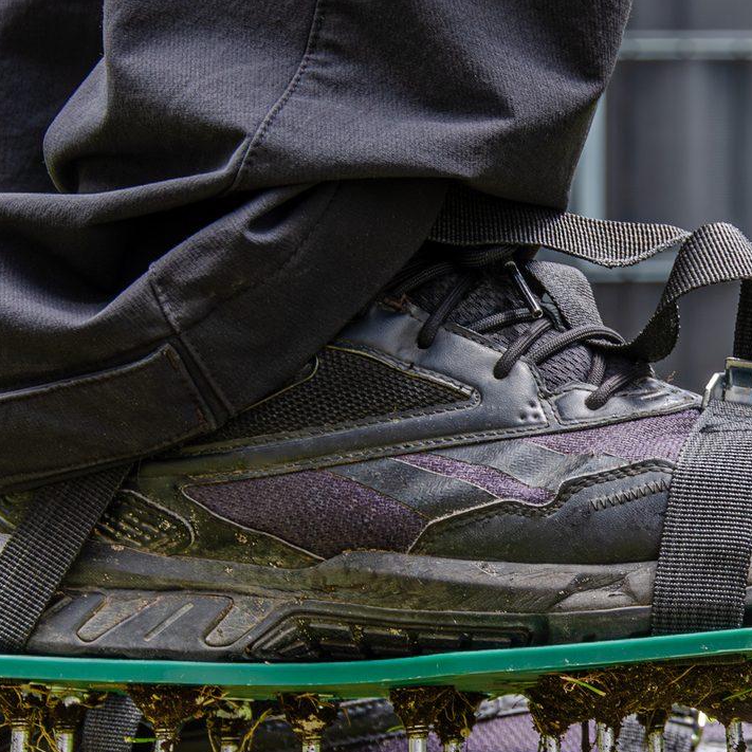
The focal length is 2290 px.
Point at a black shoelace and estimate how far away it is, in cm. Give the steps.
Position in the image: (517, 321)
Opposite edges: (406, 269), (652, 377)
Apparent size = √((652 − 406)² + (377 − 269)²) = 269 px
Real size ≈ 7.8 cm
Distance from the camera = focal length × real size ÷ apparent size = 2290 × 7.8 ÷ 269 = 66.4 cm
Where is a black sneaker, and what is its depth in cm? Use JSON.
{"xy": [479, 494], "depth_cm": 63.5}
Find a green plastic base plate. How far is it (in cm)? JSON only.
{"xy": [461, 672], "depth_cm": 60.4}
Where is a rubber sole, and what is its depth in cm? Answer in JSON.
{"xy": [434, 593], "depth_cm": 63.2}
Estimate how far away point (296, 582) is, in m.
0.637
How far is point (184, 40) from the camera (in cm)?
62.9
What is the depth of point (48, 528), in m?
0.650
